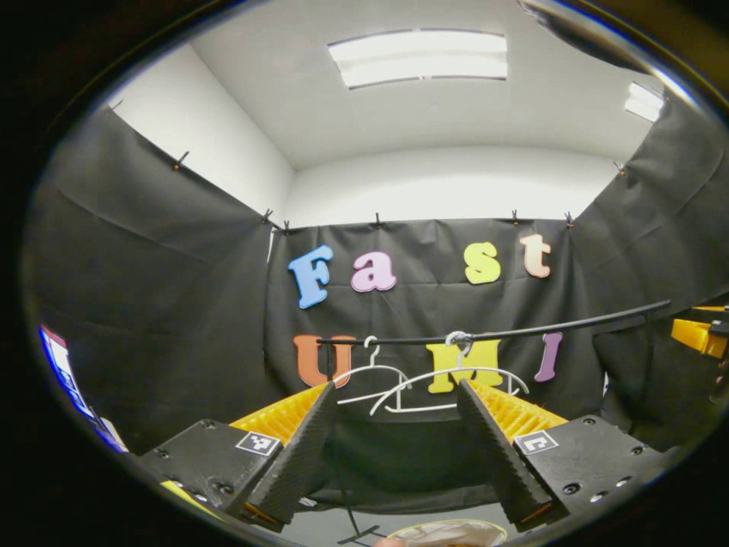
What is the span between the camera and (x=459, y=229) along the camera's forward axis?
112.7cm

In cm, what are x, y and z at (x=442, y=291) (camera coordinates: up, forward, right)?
(-9.0, 104.1, 34.0)

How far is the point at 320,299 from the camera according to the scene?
3.670 feet

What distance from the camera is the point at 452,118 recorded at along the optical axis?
63.18 inches

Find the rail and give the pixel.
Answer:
[561,326]

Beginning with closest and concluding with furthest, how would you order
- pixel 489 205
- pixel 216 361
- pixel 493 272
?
pixel 216 361, pixel 493 272, pixel 489 205

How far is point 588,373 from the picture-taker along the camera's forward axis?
0.663 meters

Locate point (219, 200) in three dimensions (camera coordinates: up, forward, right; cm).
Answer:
(38.3, 97.0, -70.5)

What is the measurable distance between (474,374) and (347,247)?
0.887 metres

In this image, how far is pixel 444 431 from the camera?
77.4cm

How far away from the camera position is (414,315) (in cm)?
102.6

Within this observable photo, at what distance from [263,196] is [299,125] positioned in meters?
0.832

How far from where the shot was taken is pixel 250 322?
101.8cm

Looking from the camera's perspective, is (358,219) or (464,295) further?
(358,219)

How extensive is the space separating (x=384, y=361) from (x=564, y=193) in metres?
1.898

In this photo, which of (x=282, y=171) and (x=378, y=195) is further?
(x=282, y=171)

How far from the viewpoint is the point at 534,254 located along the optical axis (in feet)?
3.147

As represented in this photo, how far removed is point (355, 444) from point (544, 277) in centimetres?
123.2
